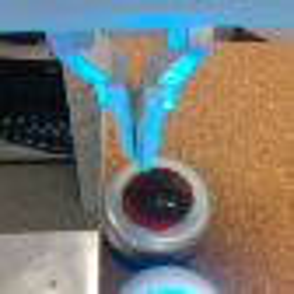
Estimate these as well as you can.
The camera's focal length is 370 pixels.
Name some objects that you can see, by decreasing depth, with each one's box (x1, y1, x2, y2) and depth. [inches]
1. black keyboard: [0, 60, 74, 154], 60.9 in
2. gray metal frame: [63, 66, 102, 210], 44.6 in
3. silver round jar: [102, 158, 210, 262], 8.1 in

